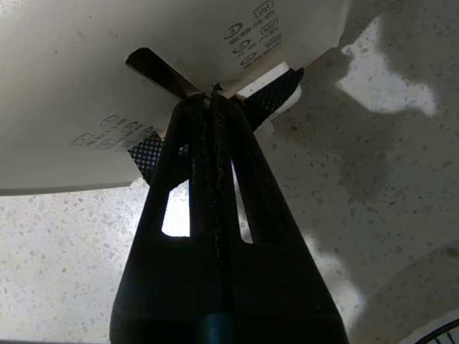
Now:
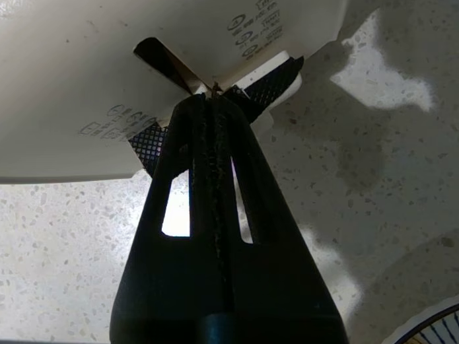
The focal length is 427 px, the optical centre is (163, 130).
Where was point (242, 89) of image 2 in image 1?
[242, 98]
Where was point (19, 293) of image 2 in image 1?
[16, 301]
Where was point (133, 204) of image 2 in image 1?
[131, 211]
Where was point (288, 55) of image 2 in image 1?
[288, 66]
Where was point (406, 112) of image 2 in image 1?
[409, 119]
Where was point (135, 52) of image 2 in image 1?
[127, 62]
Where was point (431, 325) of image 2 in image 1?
[436, 338]
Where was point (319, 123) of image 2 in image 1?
[321, 130]
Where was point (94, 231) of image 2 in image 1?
[92, 239]
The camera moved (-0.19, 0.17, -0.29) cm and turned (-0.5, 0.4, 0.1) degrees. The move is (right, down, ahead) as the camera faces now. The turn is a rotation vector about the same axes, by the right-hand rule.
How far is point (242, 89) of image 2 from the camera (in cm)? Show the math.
Match in image 1: (242, 98)
Lens distortion: small
With the camera's turn undone = (242, 98) rotated by (0.5, -0.4, -0.1) degrees = (239, 94)
Shift in y = 94 − 89 = 5 px, too small to triangulate
Estimated depth ≈ 12.8 cm
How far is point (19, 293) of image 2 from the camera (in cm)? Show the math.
Match in image 1: (16, 301)
Lens distortion: small
With the camera's turn undone = (16, 301) rotated by (0.5, -0.4, -0.1) degrees = (13, 297)
Shift in x = 13 − 19 = -6 px, too small to triangulate
Estimated depth ≈ 23.8 cm
